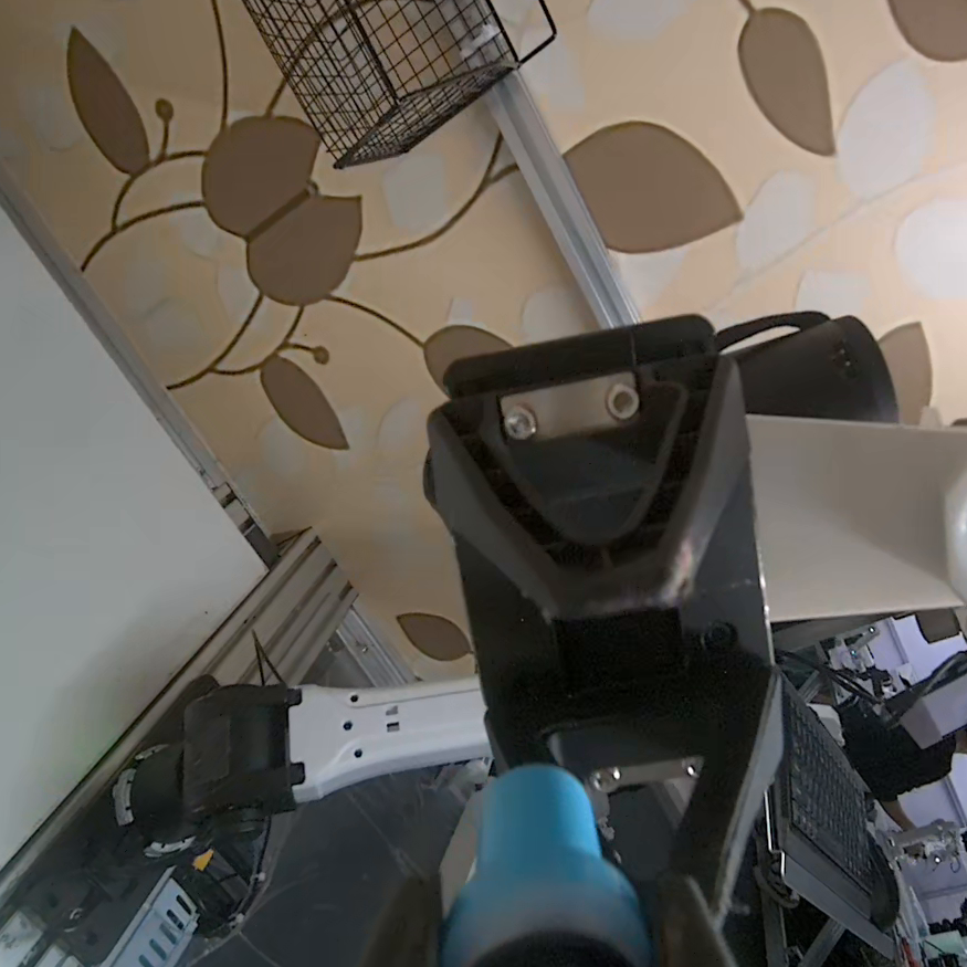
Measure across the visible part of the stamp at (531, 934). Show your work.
Actual size ~ 2.2 cm
Edges: (441, 934), (649, 934)
Apparent size = 649 - 441 = 208 px
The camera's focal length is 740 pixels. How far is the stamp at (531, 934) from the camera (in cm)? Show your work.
Distance from the camera = focal length * actual size / apparent size = 740 * 2.2 / 208 = 7.8 cm
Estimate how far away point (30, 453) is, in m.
0.556
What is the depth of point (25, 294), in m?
0.601
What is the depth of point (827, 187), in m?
0.570
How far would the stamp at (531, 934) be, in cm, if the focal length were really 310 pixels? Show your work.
Distance from the camera = focal length * actual size / apparent size = 310 * 2.2 / 208 = 3.3 cm
